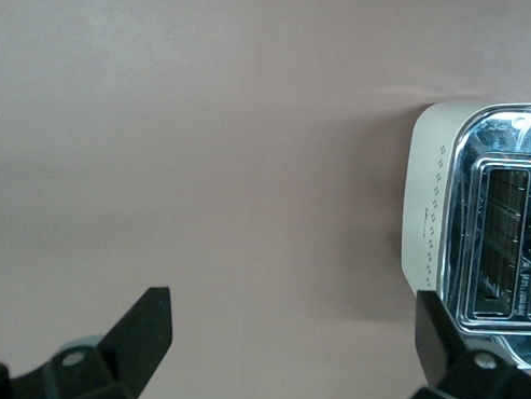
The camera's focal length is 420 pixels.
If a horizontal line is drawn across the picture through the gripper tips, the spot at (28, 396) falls below it.
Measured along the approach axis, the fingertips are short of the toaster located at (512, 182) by 21.8cm.
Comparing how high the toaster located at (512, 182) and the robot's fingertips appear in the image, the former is higher.
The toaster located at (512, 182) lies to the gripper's right.
